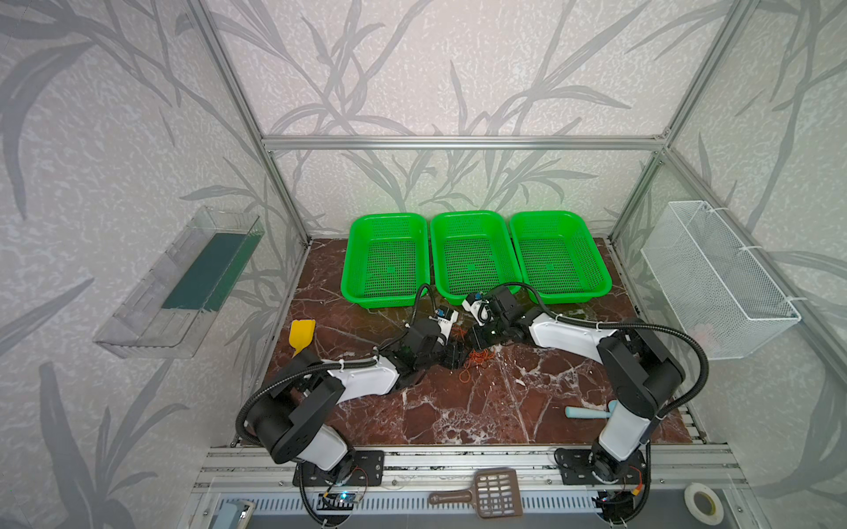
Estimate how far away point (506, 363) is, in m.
0.921
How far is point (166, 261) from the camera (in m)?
0.660
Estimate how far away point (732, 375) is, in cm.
77.2
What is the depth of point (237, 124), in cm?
88.4
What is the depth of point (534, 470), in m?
0.767
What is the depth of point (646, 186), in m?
1.070
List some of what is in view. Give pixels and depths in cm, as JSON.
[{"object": "orange cable", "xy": [491, 364], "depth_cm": 92.0}, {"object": "white wire mesh basket", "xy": [736, 314], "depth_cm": 62.1}, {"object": "brown slotted spatula", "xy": [495, 493], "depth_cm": 72.4}, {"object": "white tape roll", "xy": [693, 488], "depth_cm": 71.9}]
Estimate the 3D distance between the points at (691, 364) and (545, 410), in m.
0.438
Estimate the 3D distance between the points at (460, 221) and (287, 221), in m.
0.621
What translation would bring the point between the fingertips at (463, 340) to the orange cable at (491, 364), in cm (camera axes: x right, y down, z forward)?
7.8, 6.9, 0.7
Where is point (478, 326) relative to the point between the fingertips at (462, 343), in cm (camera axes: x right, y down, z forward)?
3.7, -5.7, -5.5
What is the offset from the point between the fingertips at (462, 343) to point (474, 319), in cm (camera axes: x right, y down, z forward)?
2.9, -7.2, -4.3
